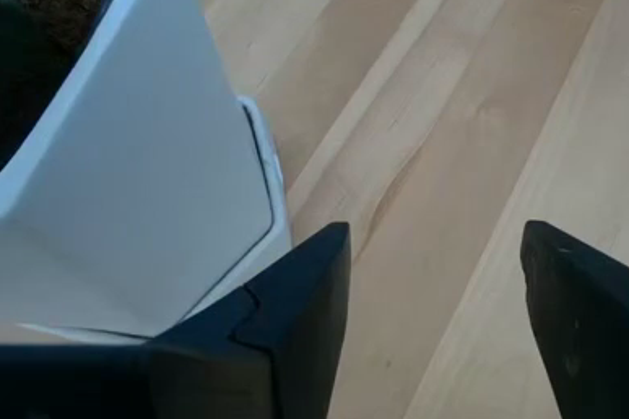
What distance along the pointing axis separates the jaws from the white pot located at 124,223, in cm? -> 3 cm
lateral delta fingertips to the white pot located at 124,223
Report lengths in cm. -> left 8 cm
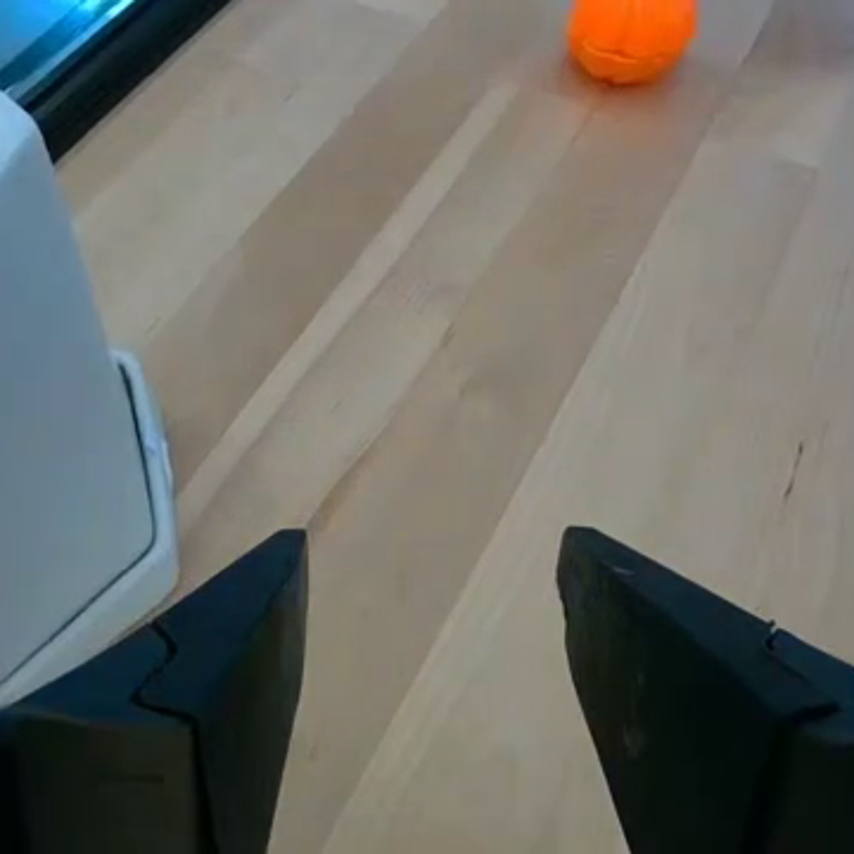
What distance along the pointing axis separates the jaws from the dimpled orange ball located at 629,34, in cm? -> 26 cm
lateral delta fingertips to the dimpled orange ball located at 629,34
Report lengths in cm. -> right 10 cm
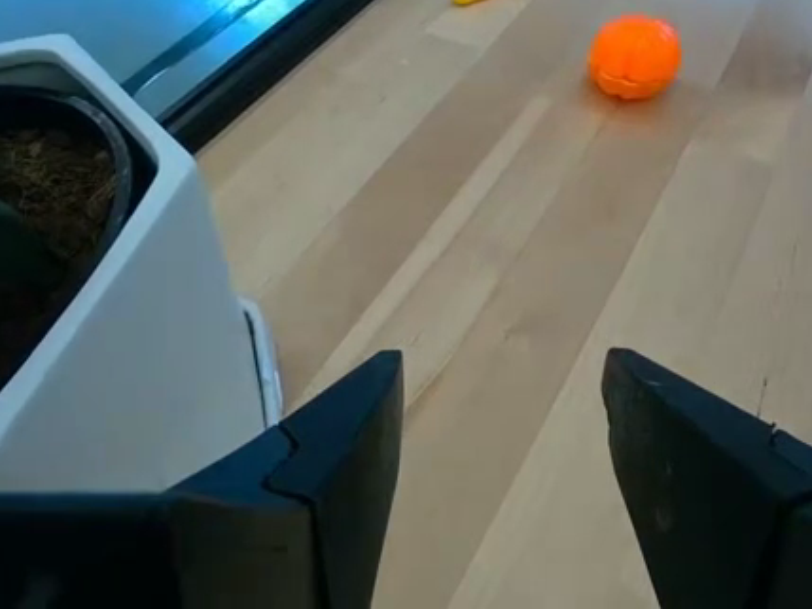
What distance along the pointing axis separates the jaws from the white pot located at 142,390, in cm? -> 3 cm
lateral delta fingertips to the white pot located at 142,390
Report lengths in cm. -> left 8 cm
